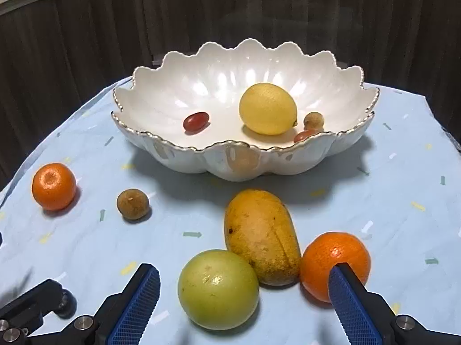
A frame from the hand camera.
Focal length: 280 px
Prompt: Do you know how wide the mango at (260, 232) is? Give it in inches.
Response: 1.8 in

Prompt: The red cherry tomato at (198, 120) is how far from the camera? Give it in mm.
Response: 296 mm

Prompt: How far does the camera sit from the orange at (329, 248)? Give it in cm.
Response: 15.1 cm

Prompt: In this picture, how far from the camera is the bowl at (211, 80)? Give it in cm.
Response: 36.9 cm

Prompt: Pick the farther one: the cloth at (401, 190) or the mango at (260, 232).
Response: the cloth

